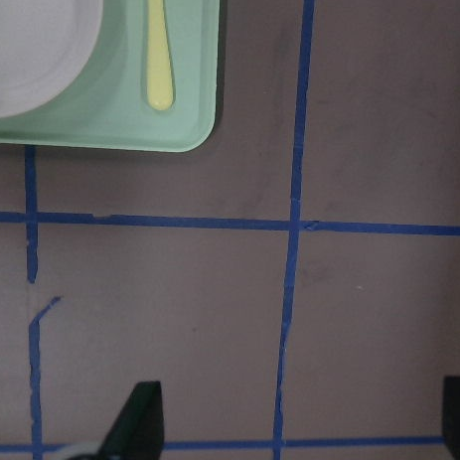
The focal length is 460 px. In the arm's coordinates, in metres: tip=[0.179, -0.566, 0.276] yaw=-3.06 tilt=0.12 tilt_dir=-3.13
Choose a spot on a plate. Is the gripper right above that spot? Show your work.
Plate: at (41, 27)
Spot straight below the gripper: (244, 250)
Gap right in the image ≈ -0.168 m
Gap up in the image ≈ 0.203 m
Image right, in the arm's axes = (cos(yaw), sin(yaw)) = (cos(-3.06), sin(-3.06)) = (-0.997, -0.082)
Image up, in the arm's axes = (-sin(yaw), cos(yaw)) = (0.082, -0.997)
Move = gap right × image right + gap up × image up = -0.168 × (-0.997, -0.082) + 0.203 × (0.082, -0.997) = (0.184, -0.189) m
Goal = tip + move = (0.179, -0.566) + (0.184, -0.189) = (0.363, -0.755) m
Length of the move = √(0.184² + (-0.189)²) = 0.264 m
Lined up (within 0.02 m)? 0.264 ≥ 0.02, so no
